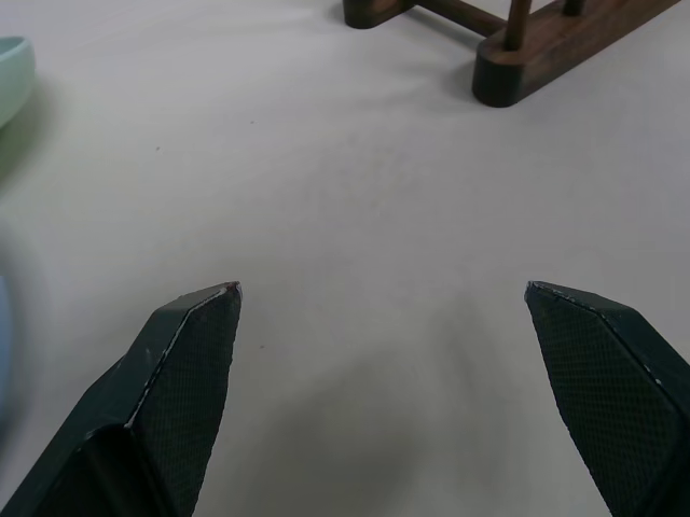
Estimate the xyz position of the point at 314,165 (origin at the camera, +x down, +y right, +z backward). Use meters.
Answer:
(-0.040, -0.013, -0.179)

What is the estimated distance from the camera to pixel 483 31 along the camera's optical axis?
21.1 cm

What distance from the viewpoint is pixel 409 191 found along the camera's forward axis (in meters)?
0.165

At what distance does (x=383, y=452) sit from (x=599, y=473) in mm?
52

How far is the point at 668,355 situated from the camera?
65mm

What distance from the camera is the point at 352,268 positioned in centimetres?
14.6

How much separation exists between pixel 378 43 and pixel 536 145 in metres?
0.108

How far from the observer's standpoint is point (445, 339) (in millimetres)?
126

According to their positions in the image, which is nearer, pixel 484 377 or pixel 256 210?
pixel 484 377

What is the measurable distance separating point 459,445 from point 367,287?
5.5 centimetres

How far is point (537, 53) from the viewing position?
178mm

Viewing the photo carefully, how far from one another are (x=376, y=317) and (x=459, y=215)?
2.01 inches

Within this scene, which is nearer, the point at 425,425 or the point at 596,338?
the point at 596,338

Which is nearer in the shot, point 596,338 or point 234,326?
point 596,338

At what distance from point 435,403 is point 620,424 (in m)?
0.053

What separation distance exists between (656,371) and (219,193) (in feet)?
0.512

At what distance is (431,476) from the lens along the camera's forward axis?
105 millimetres

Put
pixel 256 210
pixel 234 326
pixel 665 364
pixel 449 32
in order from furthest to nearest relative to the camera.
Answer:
pixel 449 32, pixel 256 210, pixel 234 326, pixel 665 364

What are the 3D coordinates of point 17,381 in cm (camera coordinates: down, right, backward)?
(3.8, -10.2, -12.9)

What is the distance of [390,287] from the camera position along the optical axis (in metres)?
0.140

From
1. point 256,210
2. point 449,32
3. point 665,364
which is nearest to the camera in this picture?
point 665,364

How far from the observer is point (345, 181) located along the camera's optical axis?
17.2 centimetres

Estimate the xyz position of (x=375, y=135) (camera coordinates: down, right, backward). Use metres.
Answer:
(-0.055, 0.013, -0.186)
